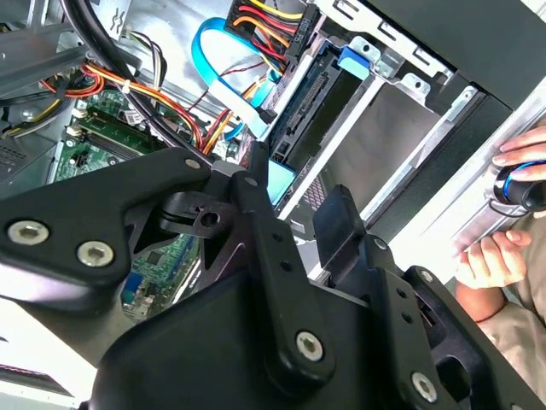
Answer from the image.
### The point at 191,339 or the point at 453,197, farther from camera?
The point at 453,197

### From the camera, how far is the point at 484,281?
41.8 cm

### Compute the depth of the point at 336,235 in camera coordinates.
14.2 cm

